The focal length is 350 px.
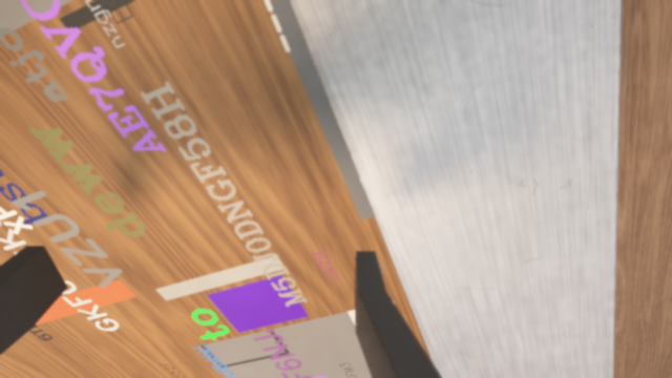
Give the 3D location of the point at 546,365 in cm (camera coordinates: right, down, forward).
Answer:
(13.1, 11.0, 21.9)

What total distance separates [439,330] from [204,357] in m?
0.143

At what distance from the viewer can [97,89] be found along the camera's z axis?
12.5 centimetres

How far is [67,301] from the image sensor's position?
188 millimetres

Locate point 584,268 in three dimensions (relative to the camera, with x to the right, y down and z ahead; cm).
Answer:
(12.2, 3.9, 17.2)

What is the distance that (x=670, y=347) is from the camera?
123.9 centimetres

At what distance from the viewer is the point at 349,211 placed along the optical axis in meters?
0.153

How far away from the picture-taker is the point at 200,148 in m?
0.137

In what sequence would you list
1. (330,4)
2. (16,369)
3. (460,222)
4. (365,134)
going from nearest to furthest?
(330,4) → (365,134) → (460,222) → (16,369)

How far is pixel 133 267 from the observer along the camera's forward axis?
0.569 ft

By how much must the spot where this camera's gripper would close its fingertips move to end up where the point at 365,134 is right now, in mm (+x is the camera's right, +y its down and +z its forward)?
(57, -49, 12)

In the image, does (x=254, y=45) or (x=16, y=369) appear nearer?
(x=254, y=45)

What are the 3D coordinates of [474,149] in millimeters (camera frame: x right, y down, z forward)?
(54, -15, 138)

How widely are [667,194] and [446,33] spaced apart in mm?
1116

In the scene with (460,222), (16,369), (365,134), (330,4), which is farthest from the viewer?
(16,369)

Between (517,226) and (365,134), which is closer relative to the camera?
(365,134)

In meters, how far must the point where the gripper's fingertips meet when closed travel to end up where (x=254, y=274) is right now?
0.055

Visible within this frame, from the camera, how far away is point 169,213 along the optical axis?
15.5 centimetres

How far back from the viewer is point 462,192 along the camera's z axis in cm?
14.9

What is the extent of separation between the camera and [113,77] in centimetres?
12.2

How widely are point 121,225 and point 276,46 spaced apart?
10.9cm

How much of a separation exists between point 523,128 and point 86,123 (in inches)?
6.48

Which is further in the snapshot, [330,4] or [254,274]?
[254,274]

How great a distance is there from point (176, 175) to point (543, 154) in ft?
0.484

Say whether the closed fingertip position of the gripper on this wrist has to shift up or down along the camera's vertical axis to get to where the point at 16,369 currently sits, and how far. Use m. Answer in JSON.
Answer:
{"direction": "down", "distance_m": 0.087}

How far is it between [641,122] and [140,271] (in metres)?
1.006
